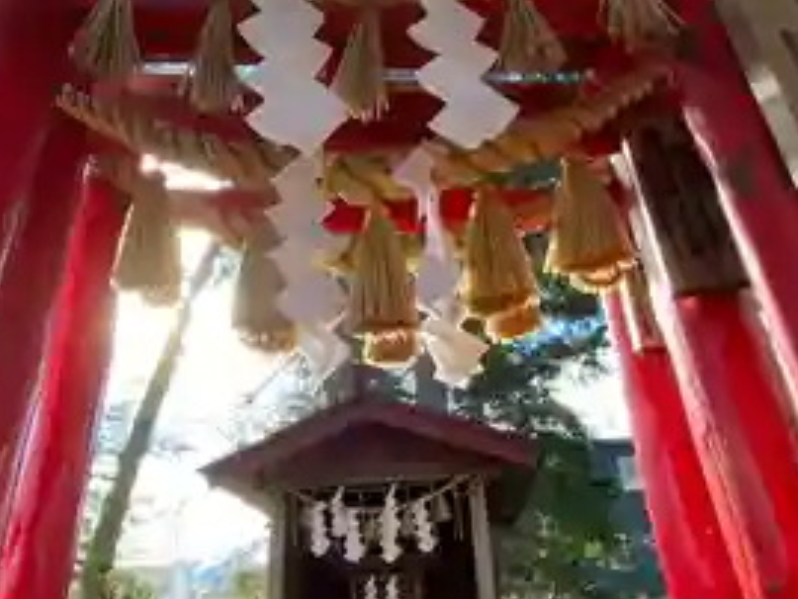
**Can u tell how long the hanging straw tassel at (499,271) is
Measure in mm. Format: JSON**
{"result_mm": 266}

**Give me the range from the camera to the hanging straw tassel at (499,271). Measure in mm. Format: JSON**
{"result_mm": 1818}

